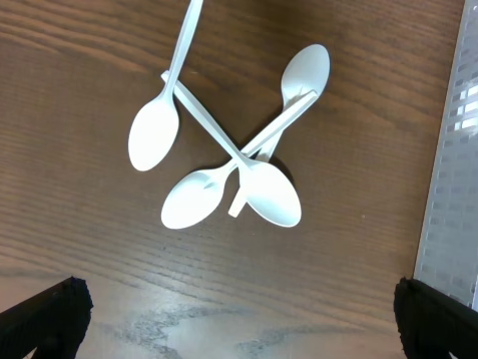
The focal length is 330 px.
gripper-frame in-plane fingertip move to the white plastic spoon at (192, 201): 1.5 inches to the left / 2.5 inches down
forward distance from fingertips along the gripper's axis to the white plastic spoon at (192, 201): 6.5 inches
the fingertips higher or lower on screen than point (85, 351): higher
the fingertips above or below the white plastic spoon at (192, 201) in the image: below
